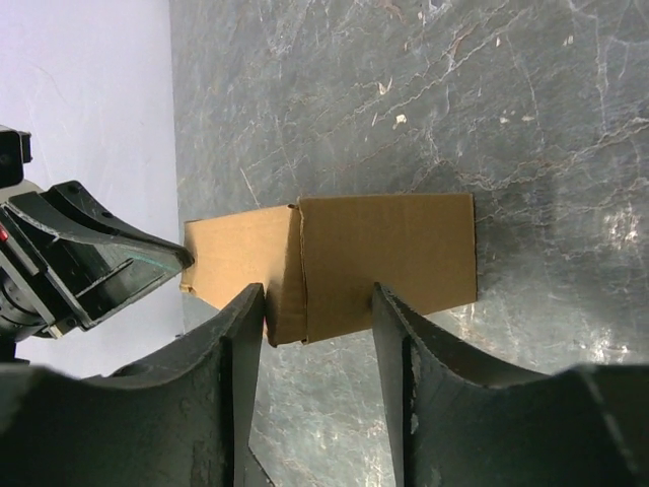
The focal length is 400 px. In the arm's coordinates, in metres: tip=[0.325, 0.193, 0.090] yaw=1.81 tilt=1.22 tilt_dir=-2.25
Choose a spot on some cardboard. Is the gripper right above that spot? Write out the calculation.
Cardboard: pixel (318, 253)
Spot straight below the gripper: (316, 292)
Error right in the picture ≈ 0.008 m
Error up in the picture ≈ 0.015 m
Picture right, in the arm's axes = (cos(yaw), sin(yaw)) = (cos(1.81), sin(1.81)) = (-0.237, 0.972)
Picture up, in the arm's axes = (-sin(yaw), cos(yaw)) = (-0.972, -0.237)
Move = error right · picture right + error up · picture up = 0.008 · (-0.237, 0.972) + 0.015 · (-0.972, -0.237) = (-0.016, 0.004) m
Goal = tip + move = (0.325, 0.193) + (-0.016, 0.004) = (0.309, 0.197) m
Length of the move = √((-0.016)² + 0.004²) = 0.016 m
Lined up (within 0.02 m)? 0.016 < 0.02, so yes
